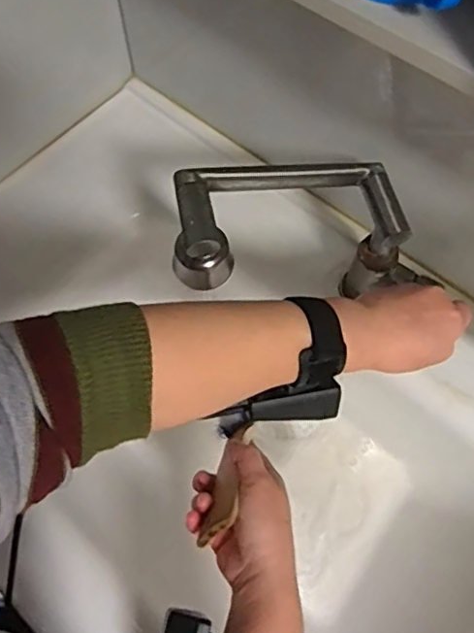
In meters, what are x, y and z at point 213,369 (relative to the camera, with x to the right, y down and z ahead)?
(-0.013, 0.029, 0.338)

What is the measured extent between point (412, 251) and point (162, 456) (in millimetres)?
352

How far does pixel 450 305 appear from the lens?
16.82 inches

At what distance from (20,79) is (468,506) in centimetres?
64.0

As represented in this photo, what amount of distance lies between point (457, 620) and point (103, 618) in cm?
30.8

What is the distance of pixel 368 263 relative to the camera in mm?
529

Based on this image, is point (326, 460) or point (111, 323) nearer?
point (111, 323)

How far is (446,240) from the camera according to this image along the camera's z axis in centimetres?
59.6

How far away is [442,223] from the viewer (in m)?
0.594

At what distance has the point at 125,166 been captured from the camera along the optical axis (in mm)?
661

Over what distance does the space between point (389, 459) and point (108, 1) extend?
1.949ft

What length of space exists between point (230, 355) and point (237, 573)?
19.6 cm

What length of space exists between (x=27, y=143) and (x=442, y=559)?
0.630m

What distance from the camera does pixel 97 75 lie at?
25.49 inches

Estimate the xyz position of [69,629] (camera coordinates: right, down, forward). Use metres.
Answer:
(-0.133, 0.244, 0.502)

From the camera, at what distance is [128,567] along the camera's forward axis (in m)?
0.540

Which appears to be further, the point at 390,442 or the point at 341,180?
the point at 390,442

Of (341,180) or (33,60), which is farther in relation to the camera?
(33,60)

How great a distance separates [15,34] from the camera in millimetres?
532

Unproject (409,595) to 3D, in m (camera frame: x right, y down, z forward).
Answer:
(0.167, 0.263, 0.591)

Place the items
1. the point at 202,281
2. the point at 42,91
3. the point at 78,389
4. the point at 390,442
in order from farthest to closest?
1. the point at 390,442
2. the point at 42,91
3. the point at 202,281
4. the point at 78,389

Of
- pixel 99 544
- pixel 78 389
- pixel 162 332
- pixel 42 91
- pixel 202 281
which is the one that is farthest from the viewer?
pixel 42 91

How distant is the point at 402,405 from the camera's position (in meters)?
0.682
